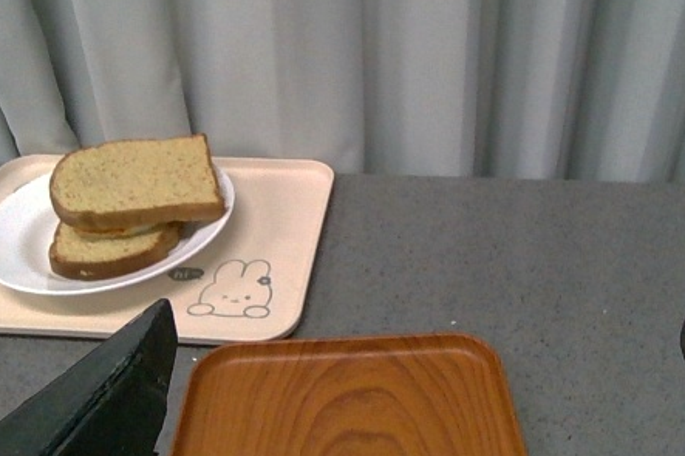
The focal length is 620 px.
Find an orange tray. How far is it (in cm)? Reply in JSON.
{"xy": [384, 438], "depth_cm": 39.7}
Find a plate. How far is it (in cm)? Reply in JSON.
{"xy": [16, 231], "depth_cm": 59.5}
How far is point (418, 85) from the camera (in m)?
0.64
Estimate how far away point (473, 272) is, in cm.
53.9
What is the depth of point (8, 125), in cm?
68.3
